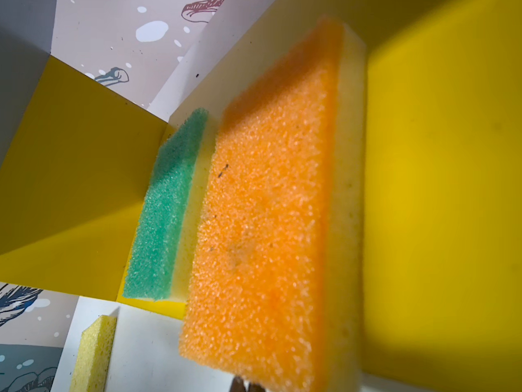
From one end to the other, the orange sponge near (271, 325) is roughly 11.3 cm.
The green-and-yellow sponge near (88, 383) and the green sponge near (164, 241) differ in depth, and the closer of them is the green sponge.
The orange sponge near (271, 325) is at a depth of 7.9 cm.
